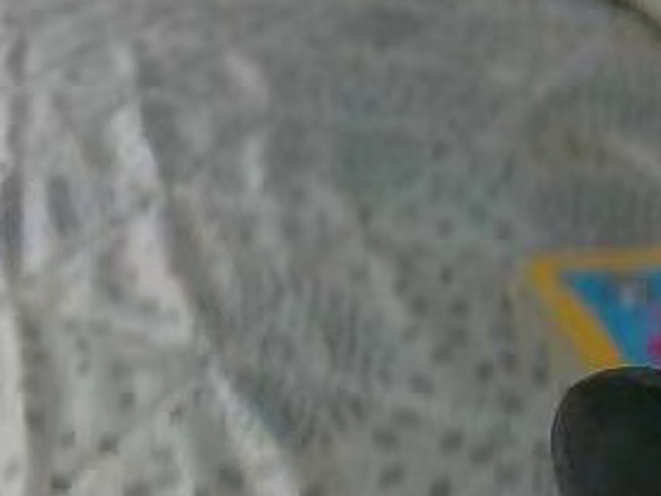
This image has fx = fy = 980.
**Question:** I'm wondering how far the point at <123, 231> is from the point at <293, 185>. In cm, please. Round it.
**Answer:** 8 centimetres

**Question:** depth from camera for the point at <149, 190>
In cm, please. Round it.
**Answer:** 45 centimetres

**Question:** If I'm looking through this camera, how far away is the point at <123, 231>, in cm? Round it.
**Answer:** 41 centimetres

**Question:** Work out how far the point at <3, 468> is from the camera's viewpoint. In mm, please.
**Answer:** 283 millimetres

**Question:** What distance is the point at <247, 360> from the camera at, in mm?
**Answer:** 325 millimetres

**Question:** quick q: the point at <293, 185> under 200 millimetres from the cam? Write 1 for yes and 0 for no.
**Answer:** 0

